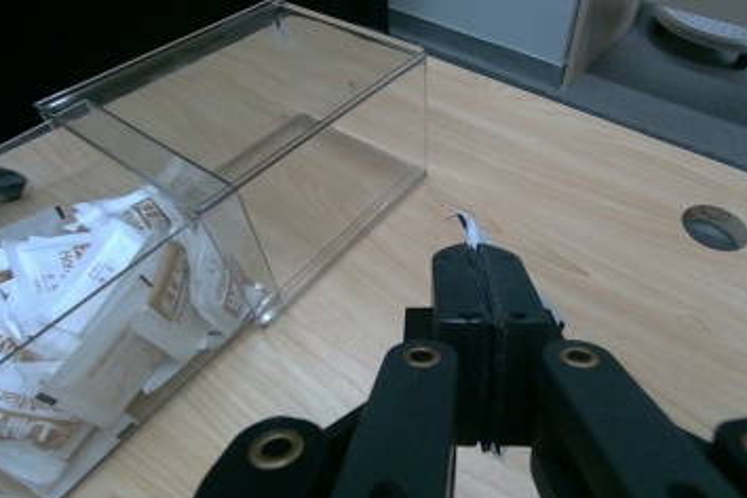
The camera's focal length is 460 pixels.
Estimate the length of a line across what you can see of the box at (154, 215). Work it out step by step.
True size ≈ 17.7 cm
Endpoints: (56, 96), (246, 325)
Size in the image = √((246 - 56)² + (325 - 96)²) = 298 px
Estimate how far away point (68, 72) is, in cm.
105.1
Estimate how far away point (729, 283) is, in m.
0.323
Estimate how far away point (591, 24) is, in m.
1.460
